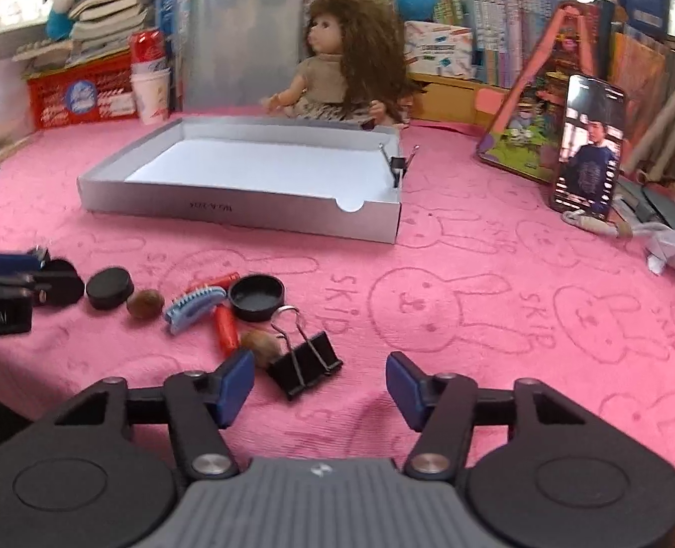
**Question:** I'd like the distance from the camera to the spot at pixel (396, 31). I need it in cm. Digits only.
**Answer:** 46.6

**Question:** The spot at pixel (248, 266): how much farther than the spot at pixel (401, 428) (cm)? Digits only.
**Answer:** 9.4

**Question:** How far off is the spot at pixel (34, 210) from whoever took this picture (cm)? Digits only.
**Answer:** 31.6

**Question:** How far off is the spot at pixel (443, 241) from whoever took this picture (cm)? Digits only.
**Answer:** 29.8

**Question:** Work out how far the spot at pixel (458, 396) is from the camera's viewpoint. I need it in cm. Digits only.
**Answer:** 8.5

**Question:** please estimate depth for the spot at pixel (218, 202)
I need it in cm. Digits only.
**Answer:** 28.4

**Question:** Distance between the spot at pixel (443, 241) and the spot at pixel (248, 266) please
I need it in cm. Digits only.
**Answer:** 15.6

